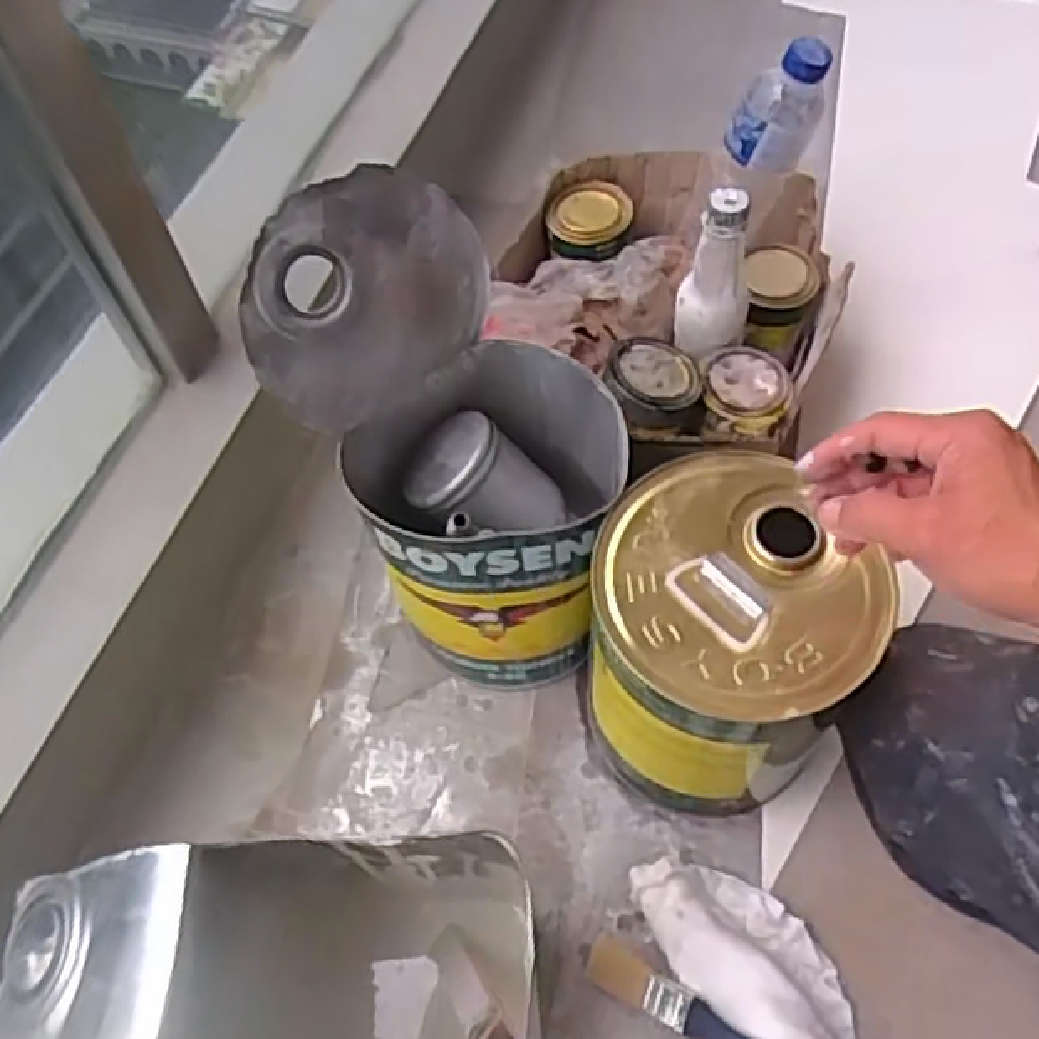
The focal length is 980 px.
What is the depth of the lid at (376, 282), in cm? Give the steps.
Endpoints: (358, 165), (356, 426)
Real span ≈ 15.2 cm
Span in pixels = √((358 − 356)² + (426 − 165)²) = 261 px
Distance = focal length × real span ÷ span in pixels = 980 × 15.2 ÷ 261 = 57.1 cm
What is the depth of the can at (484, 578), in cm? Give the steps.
Endpoints: (488, 340), (488, 685)
Real span ≈ 23.5 cm
Span in pixels = 685 − 340 = 345 px
Distance = focal length × real span ÷ span in pixels = 980 × 23.5 ÷ 345 = 66.8 cm
